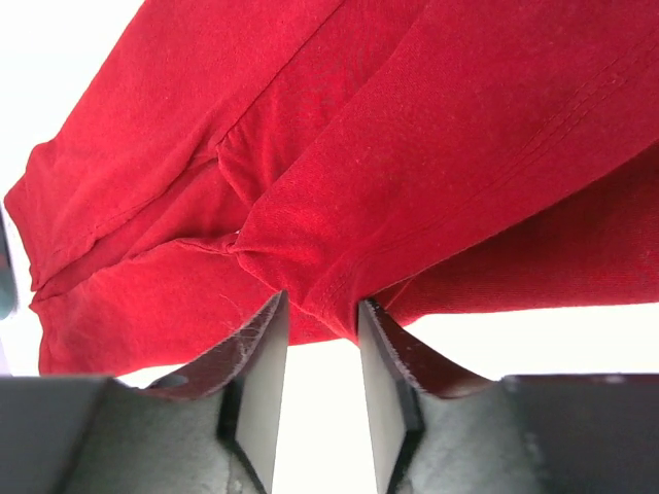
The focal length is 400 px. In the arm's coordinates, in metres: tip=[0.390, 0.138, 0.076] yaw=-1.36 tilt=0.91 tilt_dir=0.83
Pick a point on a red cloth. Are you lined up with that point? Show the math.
Red cloth: pixel (430, 156)
Spot straight below the gripper: (344, 295)
Gap right in the picture ≈ 0.024 m
Gap up in the picture ≈ 0.054 m
Picture right, in the arm's axes = (cos(yaw), sin(yaw)) = (cos(-1.36), sin(-1.36)) = (0.209, -0.978)
Picture up, in the arm's axes = (-sin(yaw), cos(yaw)) = (0.978, 0.209)
Move = gap right × picture right + gap up × picture up = 0.024 × (0.209, -0.978) + 0.054 × (0.978, 0.209) = (0.058, -0.012) m
Goal = tip + move = (0.390, 0.138) + (0.058, -0.012) = (0.448, 0.126) m
Distance to move = √(0.058² + (-0.012)²) = 0.059 m
Lined up (within 0.02 m)? 0.059 ≥ 0.02, so no
